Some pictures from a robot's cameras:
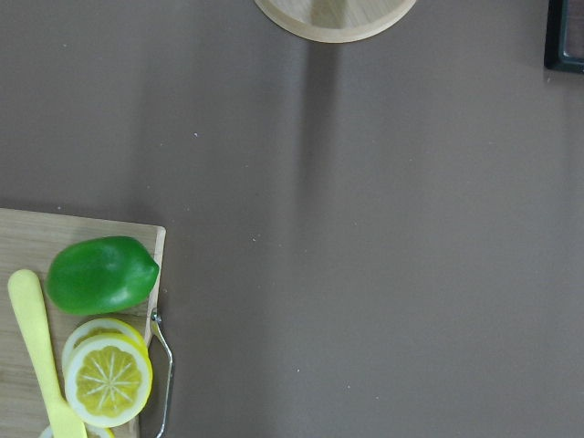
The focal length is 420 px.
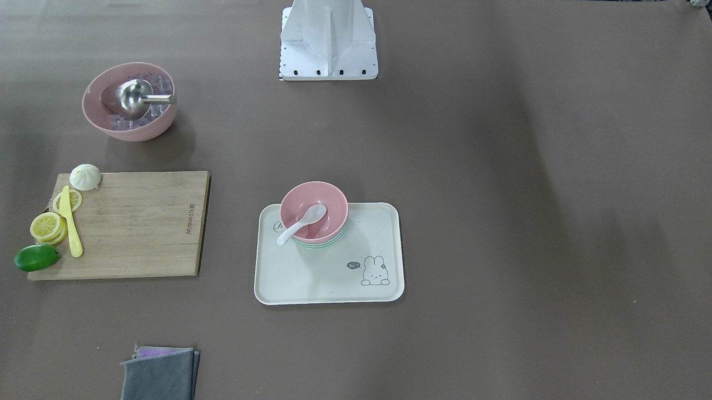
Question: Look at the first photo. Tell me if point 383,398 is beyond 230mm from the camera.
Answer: yes

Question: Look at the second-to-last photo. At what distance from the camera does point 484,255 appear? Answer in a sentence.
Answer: The image puts point 484,255 at a depth of 320mm.

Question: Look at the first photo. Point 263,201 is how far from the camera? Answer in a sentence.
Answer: From the lens, point 263,201 is about 322mm away.

